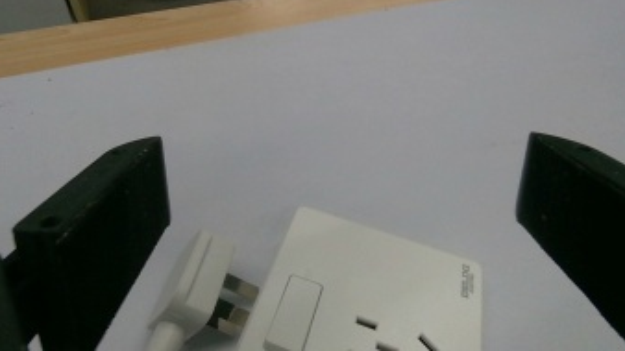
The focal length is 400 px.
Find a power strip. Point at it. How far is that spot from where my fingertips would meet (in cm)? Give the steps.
Where the fingertips would meet: pixel (336, 152), depth ≈ 11.2 cm
Power strip: pixel (379, 296), depth ≈ 15.9 cm
Ahead = object depth - fingertip depth = 15.9 - 11.2 = 4.7 cm
Right of the fingertips ≈ 2.2 cm
Down from the fingertips ≈ 6.0 cm
Total distance = √(ahead² + right² + down²) = √(4.7² + 2.2² + 6.0²) = 7.9 cm
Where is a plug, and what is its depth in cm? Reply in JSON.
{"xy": [200, 285], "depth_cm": 14.8}
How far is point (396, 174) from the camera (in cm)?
23.5
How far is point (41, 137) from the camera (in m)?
0.235
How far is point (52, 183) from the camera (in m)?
0.213
